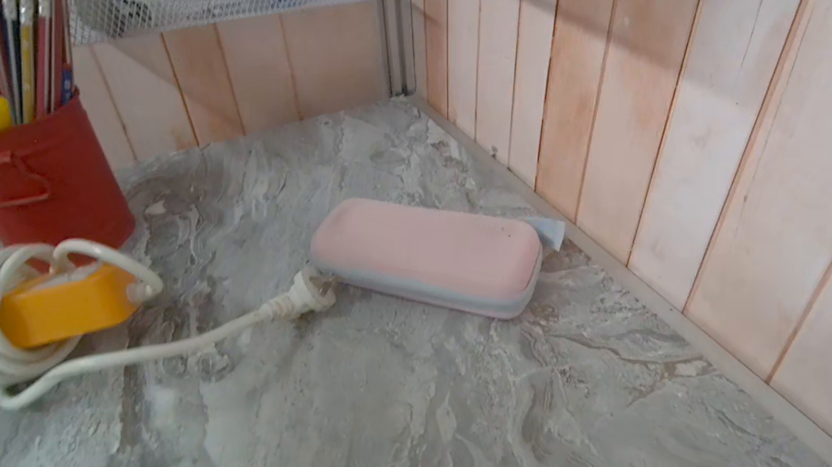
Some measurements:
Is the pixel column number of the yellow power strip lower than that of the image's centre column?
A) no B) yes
B
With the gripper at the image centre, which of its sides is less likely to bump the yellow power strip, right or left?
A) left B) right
B
